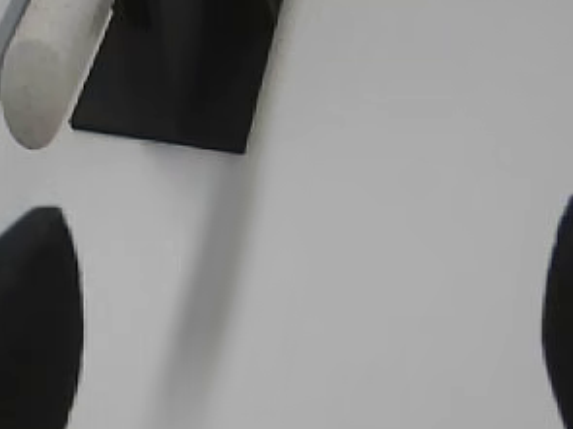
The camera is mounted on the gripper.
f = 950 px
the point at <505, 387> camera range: 37.0cm
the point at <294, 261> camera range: 39.5cm
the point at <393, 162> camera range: 42.1cm
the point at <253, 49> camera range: 44.8cm
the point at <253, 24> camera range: 45.5cm
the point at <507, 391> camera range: 36.9cm
